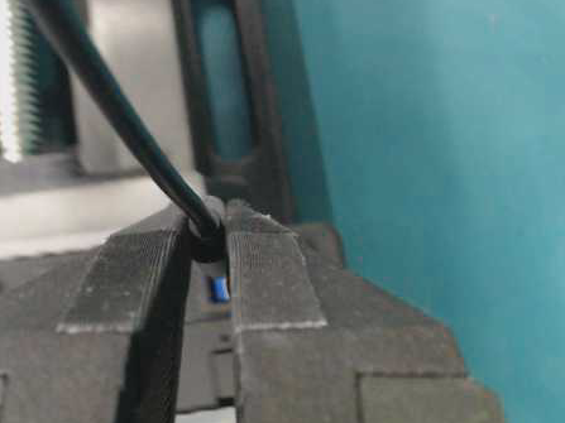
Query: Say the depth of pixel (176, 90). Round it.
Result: 25 cm
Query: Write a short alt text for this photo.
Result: A dark gripper holds a black cable in front of a teal surface.
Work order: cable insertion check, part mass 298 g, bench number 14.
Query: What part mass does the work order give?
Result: The work order gives a part mass of 298 g.
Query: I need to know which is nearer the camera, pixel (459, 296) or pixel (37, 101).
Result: pixel (37, 101)
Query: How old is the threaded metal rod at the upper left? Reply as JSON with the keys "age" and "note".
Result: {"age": null, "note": "The photo can't show how old the threaded rod is."}
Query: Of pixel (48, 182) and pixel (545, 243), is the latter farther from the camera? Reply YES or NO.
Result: YES
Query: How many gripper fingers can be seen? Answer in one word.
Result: Two
